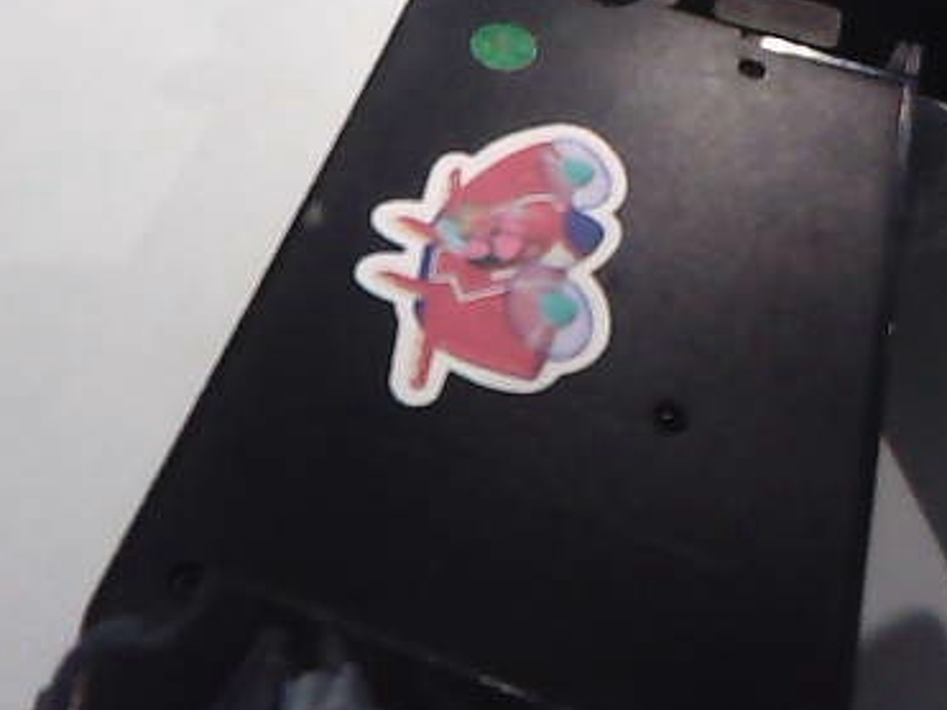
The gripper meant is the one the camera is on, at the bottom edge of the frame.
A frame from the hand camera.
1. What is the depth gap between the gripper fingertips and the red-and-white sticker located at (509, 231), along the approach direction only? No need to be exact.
0.07 meters in the pointing direction.
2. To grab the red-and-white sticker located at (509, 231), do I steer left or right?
Pretty sure it's right.
